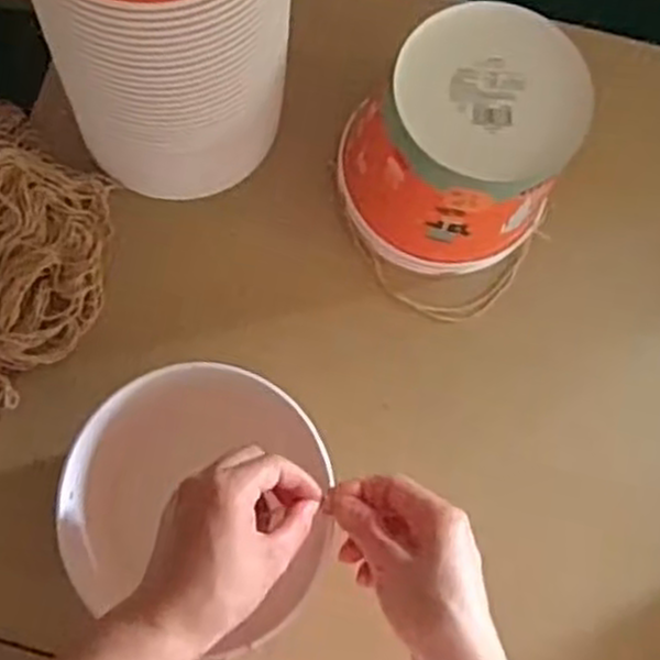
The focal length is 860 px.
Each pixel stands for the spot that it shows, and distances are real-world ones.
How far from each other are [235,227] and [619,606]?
393 millimetres

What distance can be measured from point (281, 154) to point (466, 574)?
14.38 inches

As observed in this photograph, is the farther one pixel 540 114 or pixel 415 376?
pixel 415 376

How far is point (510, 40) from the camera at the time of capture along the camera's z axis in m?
0.566

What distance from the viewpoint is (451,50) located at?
0.567 meters

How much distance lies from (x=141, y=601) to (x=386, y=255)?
33.7cm

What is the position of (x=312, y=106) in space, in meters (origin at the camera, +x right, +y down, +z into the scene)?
(-0.015, -0.181, 0.676)

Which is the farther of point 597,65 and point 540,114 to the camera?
point 597,65

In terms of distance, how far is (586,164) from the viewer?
2.270 feet

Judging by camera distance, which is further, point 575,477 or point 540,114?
point 575,477

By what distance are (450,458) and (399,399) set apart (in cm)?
5.7

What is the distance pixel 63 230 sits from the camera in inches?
24.77

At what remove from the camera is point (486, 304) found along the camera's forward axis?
68.1 cm

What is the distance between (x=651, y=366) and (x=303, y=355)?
0.260m

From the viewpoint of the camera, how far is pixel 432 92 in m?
0.565

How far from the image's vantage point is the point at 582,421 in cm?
67.4

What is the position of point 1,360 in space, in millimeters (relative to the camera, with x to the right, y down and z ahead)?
(-243, 21, 611)

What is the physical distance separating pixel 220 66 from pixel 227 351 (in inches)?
9.08

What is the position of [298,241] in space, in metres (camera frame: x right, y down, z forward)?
(-0.027, -0.073, 0.684)

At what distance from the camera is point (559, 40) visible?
22.33 inches

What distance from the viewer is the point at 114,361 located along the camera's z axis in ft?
2.147
